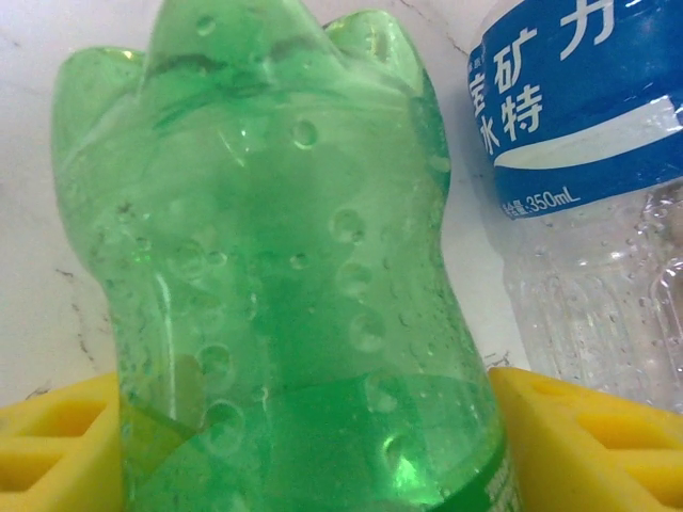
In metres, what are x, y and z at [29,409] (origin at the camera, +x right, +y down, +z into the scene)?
(-0.052, 0.026, 0.069)

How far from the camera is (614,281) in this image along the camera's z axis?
14.6 centimetres

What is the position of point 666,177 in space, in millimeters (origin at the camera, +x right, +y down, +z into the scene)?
(63, -15, 80)

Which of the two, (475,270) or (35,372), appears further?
(475,270)

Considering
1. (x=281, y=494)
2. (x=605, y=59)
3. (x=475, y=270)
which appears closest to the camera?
(x=281, y=494)

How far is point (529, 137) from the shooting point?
9.4 cm

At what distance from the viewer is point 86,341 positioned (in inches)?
3.52

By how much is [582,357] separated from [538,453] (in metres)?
0.087

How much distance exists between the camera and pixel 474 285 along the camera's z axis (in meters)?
0.125

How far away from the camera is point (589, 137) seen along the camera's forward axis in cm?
8.5

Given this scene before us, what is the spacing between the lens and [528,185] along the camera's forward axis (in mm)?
98

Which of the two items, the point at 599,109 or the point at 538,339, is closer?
the point at 599,109

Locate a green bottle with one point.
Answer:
(279,268)

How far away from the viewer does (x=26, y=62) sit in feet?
0.300

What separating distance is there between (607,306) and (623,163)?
80 millimetres

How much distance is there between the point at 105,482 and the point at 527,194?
9.8cm

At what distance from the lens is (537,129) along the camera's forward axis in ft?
0.301
